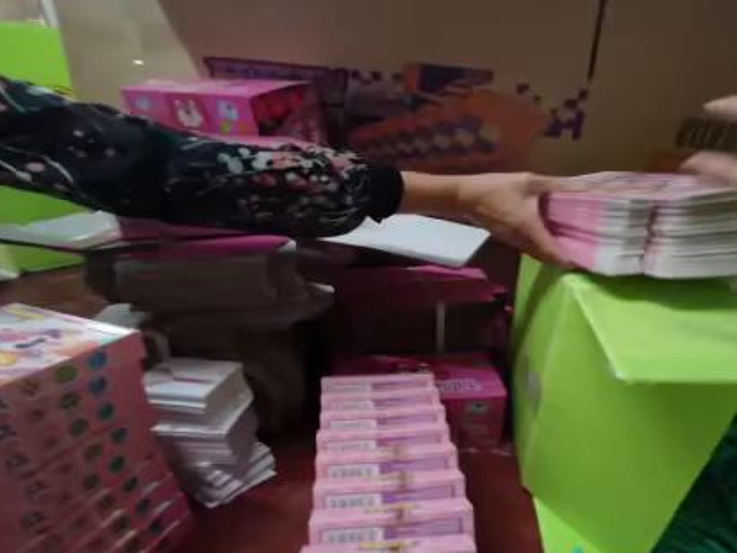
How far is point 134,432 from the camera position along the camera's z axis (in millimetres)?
546

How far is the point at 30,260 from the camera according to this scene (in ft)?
5.378

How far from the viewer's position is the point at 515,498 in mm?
622

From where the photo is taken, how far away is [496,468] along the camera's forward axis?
0.685m

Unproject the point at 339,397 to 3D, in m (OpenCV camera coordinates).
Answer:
(-0.030, 0.177, 0.620)

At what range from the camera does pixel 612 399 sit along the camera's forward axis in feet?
1.572

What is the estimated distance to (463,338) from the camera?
0.826 meters

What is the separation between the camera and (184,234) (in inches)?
24.58

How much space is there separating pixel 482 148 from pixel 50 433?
0.698 m

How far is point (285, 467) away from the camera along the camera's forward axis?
2.360ft

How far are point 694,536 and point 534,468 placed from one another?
0.197m

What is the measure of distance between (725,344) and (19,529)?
1.887 feet

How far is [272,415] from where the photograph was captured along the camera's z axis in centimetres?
73.6

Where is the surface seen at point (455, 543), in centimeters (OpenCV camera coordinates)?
(6.6, 27.1, 39.5)

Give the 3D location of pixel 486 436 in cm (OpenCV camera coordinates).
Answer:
(15.2, 27.2, 68.5)
